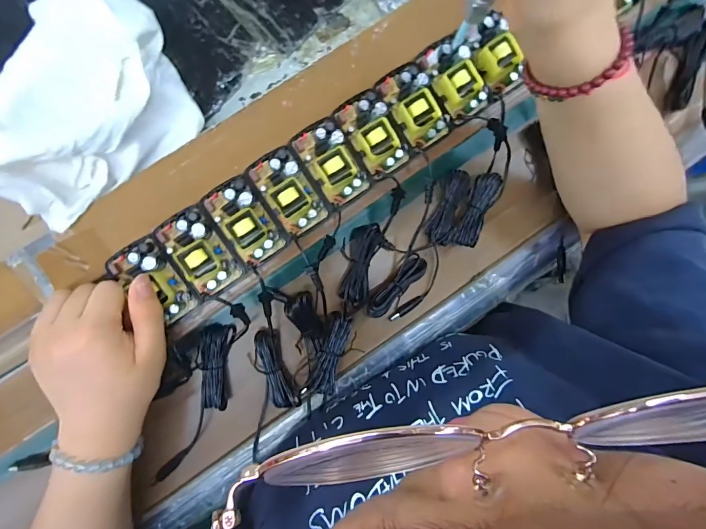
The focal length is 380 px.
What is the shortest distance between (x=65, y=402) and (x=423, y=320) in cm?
29.4

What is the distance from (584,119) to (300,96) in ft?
0.695

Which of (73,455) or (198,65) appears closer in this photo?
(73,455)

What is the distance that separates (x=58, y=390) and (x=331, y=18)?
38.3 centimetres

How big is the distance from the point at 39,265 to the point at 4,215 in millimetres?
73

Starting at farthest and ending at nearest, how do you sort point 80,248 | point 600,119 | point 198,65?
point 198,65, point 80,248, point 600,119

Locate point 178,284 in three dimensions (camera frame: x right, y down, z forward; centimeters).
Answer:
(-13.7, 1.6, 29.6)

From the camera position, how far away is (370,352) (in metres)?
0.372

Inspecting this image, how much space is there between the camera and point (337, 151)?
296mm

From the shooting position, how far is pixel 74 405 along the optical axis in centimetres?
26.0

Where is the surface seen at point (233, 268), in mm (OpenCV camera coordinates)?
(-96, 4, 302)

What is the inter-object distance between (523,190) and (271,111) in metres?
0.272

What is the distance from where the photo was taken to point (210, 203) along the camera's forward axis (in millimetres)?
294

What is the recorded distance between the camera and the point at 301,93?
0.313 metres

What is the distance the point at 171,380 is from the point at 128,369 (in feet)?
0.272

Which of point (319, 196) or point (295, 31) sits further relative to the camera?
point (295, 31)

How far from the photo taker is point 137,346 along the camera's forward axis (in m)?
0.260

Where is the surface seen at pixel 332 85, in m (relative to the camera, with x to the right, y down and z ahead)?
(-0.017, -0.151, 0.317)

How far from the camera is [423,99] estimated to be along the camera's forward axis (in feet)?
0.996

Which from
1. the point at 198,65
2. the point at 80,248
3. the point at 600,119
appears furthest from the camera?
the point at 198,65

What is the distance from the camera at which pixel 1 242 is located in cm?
31.9

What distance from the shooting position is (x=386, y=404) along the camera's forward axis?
0.317 meters

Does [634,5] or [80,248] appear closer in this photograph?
[80,248]
